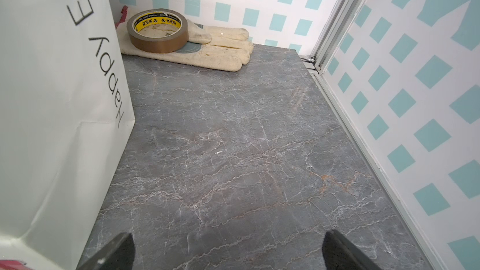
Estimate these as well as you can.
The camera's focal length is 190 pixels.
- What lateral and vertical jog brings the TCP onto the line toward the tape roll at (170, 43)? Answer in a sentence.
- To aim the arm at the tape roll, jog it 9.5 centimetres left and 7.6 centimetres up.
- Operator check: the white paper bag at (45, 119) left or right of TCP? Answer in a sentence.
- The lateral correction needed for the white paper bag is to the left.
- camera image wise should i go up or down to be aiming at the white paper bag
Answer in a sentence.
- Aiming the end effector at the white paper bag requires, in the camera image, a move up.
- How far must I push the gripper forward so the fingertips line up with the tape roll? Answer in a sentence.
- Looking down the gripper's axis, the fingertips are behind the tape roll by 28.5 centimetres.
